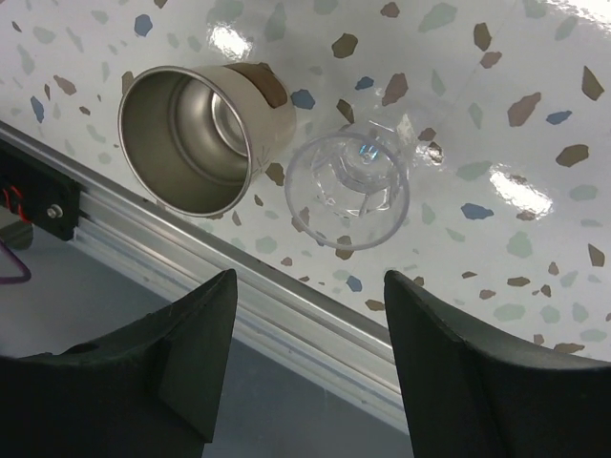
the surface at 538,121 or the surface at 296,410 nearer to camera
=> The surface at 538,121
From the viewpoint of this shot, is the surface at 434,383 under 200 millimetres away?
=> Yes
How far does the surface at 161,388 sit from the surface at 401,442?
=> 364 millimetres
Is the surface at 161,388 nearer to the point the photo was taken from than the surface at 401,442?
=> Yes
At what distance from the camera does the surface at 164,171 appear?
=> 221 millimetres
